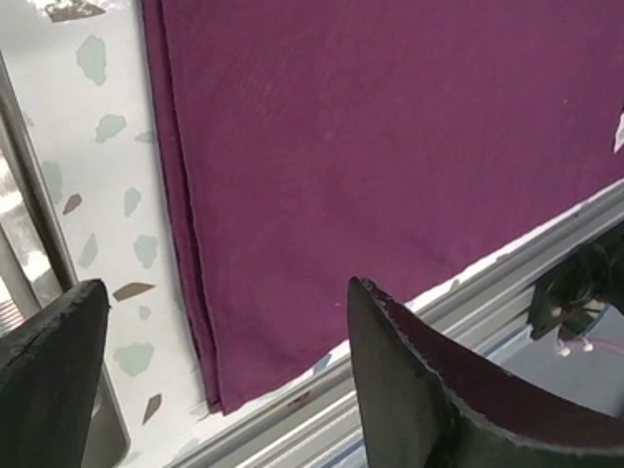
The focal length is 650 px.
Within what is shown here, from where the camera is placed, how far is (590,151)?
45.7 centimetres

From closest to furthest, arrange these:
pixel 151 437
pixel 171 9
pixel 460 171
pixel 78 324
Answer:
pixel 78 324 < pixel 171 9 < pixel 151 437 < pixel 460 171

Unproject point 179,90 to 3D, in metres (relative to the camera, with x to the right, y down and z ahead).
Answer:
(-0.046, -0.050, 0.219)

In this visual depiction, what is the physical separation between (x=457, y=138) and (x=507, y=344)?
0.263 meters

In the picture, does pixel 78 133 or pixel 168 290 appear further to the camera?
pixel 168 290

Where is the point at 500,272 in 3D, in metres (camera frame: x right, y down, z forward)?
(0.135, 0.026, 0.480)

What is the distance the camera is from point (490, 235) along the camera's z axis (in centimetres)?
42.8

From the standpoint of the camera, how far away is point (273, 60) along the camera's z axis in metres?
0.241

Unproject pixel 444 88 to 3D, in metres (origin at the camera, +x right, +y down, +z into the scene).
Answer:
(0.065, -0.072, 0.318)

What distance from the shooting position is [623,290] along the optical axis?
0.556 metres

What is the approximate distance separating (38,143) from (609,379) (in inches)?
30.76

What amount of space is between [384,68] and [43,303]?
17.1 cm

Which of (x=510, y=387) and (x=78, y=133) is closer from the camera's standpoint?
(x=510, y=387)

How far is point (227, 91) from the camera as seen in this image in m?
0.235

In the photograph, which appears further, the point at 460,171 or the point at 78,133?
the point at 460,171

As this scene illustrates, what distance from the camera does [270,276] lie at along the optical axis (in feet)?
1.008

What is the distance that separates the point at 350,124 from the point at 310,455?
245mm

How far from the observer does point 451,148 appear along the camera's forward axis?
348mm

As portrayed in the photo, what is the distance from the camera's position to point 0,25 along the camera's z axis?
17.6 cm

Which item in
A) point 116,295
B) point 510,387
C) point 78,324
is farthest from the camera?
point 116,295

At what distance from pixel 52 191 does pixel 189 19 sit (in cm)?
7.5

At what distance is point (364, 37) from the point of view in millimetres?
266

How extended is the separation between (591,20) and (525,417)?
356 mm
